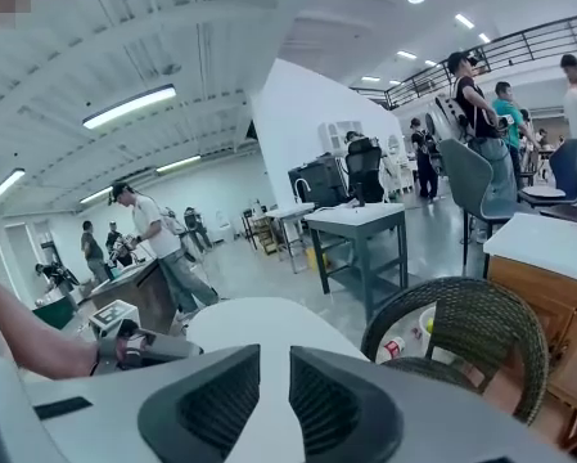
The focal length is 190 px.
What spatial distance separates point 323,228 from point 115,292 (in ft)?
5.829

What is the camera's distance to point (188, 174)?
4.812 metres

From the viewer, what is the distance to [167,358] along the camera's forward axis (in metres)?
0.199

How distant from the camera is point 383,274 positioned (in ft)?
4.902

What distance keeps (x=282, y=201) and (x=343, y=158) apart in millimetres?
1186

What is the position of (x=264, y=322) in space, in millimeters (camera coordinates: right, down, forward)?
(-41, 152, 303)

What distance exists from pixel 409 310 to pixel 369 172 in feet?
6.403

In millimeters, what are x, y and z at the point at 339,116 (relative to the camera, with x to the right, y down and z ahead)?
(1130, -2540, 3970)

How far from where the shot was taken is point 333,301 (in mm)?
1661

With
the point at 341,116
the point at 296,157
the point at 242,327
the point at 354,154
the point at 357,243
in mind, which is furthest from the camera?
the point at 341,116

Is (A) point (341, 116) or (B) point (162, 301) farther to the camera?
(A) point (341, 116)

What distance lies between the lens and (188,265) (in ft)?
6.171

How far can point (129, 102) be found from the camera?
1655 mm

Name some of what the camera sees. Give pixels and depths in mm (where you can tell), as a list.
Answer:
- white table [256,328]: 288 mm
- chair [474,315]

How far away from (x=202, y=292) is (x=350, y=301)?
60.13 inches

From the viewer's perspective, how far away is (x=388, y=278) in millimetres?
1436

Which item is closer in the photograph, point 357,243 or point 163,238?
point 357,243

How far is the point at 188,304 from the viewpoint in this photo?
1.992 metres
